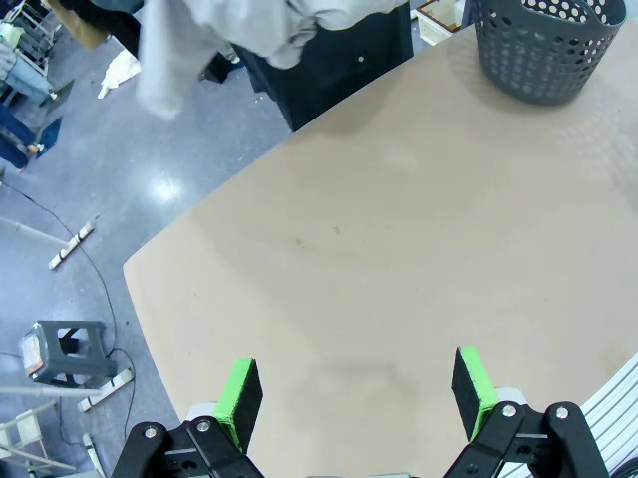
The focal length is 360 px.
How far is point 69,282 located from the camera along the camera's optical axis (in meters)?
1.862

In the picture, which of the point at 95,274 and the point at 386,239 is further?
the point at 95,274

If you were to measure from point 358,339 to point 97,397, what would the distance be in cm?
177.0

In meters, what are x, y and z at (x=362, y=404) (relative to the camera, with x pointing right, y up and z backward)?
(0.057, -0.208, -0.434)

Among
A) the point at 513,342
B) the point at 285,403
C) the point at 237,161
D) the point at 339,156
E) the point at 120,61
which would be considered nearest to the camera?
the point at 513,342

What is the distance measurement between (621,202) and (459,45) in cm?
37.6

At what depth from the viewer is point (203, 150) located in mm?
1789

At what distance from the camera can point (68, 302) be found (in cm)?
182.3

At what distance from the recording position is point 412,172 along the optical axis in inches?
19.58

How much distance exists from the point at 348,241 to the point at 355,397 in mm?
212

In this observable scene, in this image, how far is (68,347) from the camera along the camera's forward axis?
1.605 m

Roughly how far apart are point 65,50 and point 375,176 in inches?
171.81

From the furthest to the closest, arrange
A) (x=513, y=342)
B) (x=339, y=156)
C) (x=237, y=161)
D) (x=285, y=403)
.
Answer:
(x=237, y=161), (x=339, y=156), (x=285, y=403), (x=513, y=342)

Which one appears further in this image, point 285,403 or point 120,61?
point 120,61

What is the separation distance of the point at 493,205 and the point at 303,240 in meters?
0.273

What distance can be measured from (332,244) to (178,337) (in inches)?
11.32

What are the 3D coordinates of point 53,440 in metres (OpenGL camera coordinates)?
(-1.715, -1.274, -1.621)

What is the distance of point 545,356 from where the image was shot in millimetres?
380

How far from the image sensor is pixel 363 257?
48.6 cm

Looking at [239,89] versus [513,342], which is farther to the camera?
[239,89]

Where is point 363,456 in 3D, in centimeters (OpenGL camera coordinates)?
(5.9, -27.8, -41.3)

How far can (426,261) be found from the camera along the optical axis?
1.508 ft

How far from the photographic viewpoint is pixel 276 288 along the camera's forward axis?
51.1 cm
